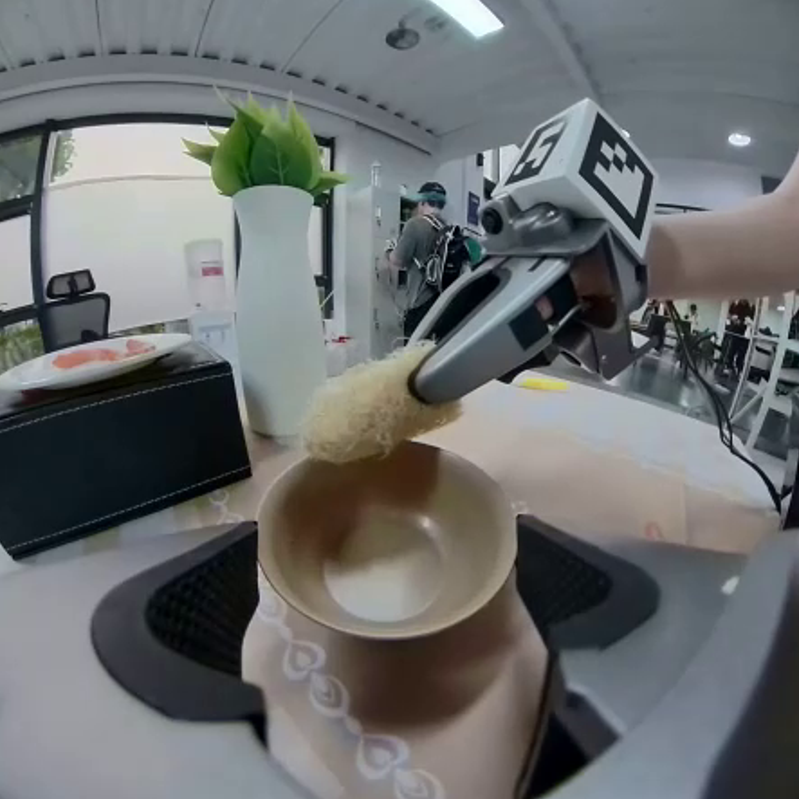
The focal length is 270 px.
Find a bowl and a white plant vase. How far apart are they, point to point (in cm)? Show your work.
Bowl: at (394, 545), depth ≈ 14.4 cm
White plant vase: at (278, 309), depth ≈ 22.9 cm
Offset across the image ≈ 19.2 cm
Depth offset = 22.9 − 14.4 = 8.5 cm
Straight-line distance = √(offset across the image² + depth offset²) = √(19.2² + 8.5²) = 21.0 cm
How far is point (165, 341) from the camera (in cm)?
17.9
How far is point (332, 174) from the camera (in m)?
0.229
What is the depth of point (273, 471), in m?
0.213
